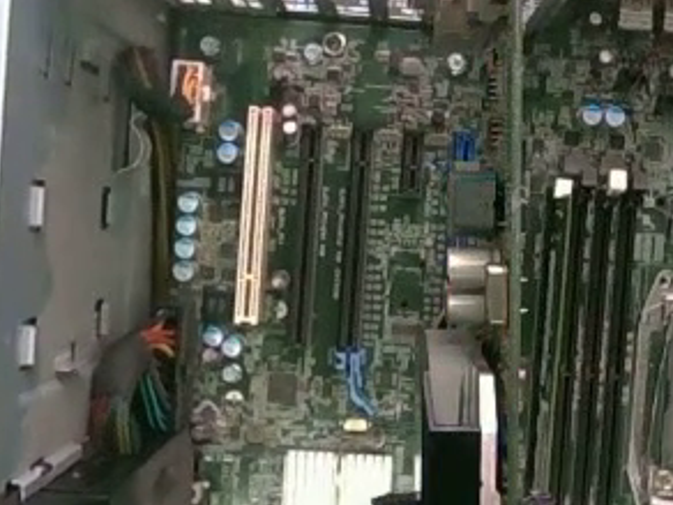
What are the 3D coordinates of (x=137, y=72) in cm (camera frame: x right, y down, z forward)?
(-6.7, -6.1, 31.3)

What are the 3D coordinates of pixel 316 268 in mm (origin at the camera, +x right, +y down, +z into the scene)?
(-7, 6, 372)

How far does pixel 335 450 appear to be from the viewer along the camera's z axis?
373 mm

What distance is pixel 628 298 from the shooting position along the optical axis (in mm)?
363

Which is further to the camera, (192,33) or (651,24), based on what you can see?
(192,33)

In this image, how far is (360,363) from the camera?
366mm

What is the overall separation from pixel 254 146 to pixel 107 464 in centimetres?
13.4

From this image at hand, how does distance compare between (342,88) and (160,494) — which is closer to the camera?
(160,494)

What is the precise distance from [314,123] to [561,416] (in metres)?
0.156

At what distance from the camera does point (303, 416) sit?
14.77 inches

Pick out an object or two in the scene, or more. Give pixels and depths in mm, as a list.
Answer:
- gpu (462, 441): 130 mm

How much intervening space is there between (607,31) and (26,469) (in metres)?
0.267

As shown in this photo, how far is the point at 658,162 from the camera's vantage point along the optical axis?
1.191 feet

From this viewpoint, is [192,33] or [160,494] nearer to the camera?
[160,494]

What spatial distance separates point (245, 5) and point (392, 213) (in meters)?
0.100

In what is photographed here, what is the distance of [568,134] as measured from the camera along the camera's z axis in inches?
14.37

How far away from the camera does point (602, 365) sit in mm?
365

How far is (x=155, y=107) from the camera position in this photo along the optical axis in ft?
1.042
